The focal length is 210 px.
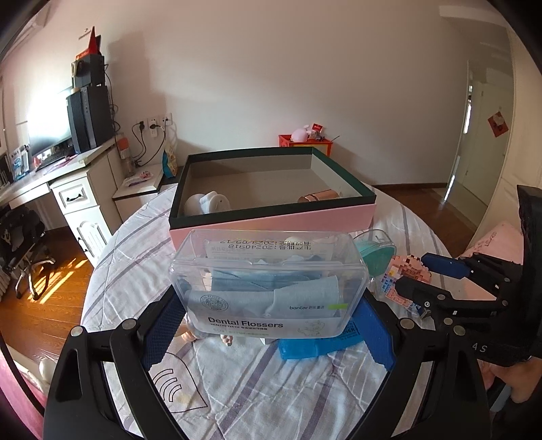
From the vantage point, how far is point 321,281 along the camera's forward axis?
8.4 cm

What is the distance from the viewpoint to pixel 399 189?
6.746 ft

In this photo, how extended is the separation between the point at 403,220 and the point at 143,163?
1.482 metres

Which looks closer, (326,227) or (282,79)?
(326,227)

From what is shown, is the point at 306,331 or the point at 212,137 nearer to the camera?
the point at 306,331

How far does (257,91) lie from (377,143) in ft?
3.885

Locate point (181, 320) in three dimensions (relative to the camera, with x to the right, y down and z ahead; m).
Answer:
(-0.045, 0.051, 0.094)

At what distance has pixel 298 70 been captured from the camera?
116.0 centimetres

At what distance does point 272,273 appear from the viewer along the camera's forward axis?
0.083 m

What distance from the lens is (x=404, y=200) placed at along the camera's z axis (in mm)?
1904

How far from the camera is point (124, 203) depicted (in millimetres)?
993

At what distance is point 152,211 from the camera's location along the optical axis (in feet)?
1.084

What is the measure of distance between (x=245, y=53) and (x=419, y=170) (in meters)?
2.253

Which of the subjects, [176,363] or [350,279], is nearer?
[350,279]

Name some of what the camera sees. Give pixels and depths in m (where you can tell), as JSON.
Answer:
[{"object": "pink storage box", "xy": [271, 223], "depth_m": 0.250}, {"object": "clear dental flosser box", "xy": [269, 283]}, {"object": "desk", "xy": [51, 176]}, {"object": "white figurine", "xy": [207, 203], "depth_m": 0.253}, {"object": "copper tube", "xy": [318, 196]}]

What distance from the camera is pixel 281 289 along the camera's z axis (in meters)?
0.087

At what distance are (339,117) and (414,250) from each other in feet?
4.952

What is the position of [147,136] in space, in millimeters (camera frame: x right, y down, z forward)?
(-791, -573, 1139)
